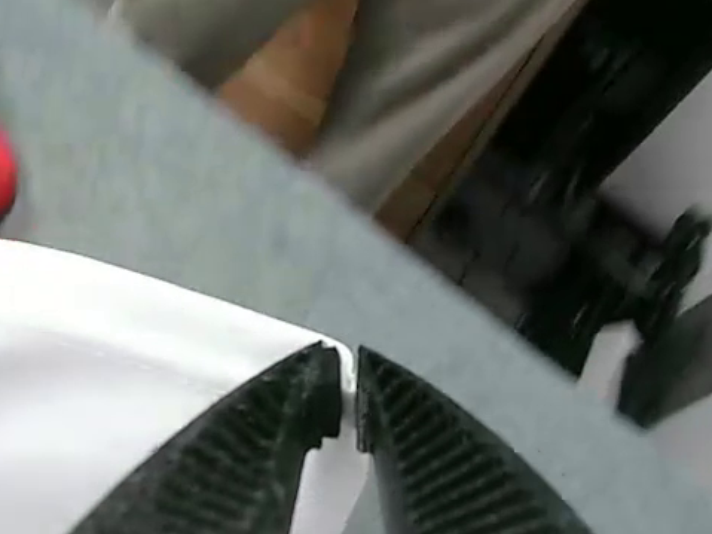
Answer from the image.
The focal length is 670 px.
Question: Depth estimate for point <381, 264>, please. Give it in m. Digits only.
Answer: 0.510

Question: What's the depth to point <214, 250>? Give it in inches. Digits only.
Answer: 18.7

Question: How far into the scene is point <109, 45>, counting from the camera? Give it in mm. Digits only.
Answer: 549

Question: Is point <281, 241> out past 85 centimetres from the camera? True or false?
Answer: False

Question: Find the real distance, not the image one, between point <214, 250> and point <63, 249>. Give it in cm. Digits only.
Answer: 9.4

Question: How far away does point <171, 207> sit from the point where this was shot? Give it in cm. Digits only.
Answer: 48.4

